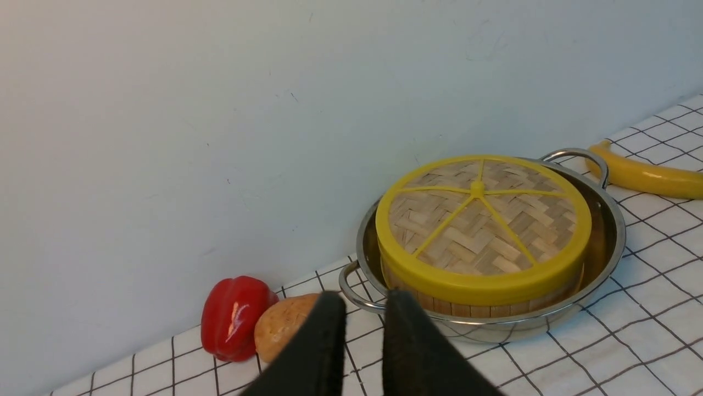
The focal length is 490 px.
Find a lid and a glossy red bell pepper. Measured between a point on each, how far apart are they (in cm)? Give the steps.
Lid: at (484, 219), depth ≈ 50.0 cm
Glossy red bell pepper: at (243, 297), depth ≈ 52.9 cm
Offset in the image plane ≈ 26.4 cm
Depth offset = 52.9 - 50.0 = 2.9 cm
Distance = √(offset in the image plane² + depth offset²) = √(26.4² + 2.9²) = 26.6 cm
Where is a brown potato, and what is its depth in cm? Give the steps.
Location: (284, 317)
Opposite edges: (257, 351), (301, 295)
Span in pixels = √((301 - 257)² + (351 - 295)²) = 71 px
Actual span ≈ 7.1 cm
Distance from the camera = focal length · actual span / span in pixels = 490 · 7.1 / 71 = 49.0 cm
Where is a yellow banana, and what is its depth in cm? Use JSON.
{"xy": [655, 179], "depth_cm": 60.9}
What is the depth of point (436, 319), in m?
0.450
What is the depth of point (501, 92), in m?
0.630
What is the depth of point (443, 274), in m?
0.460
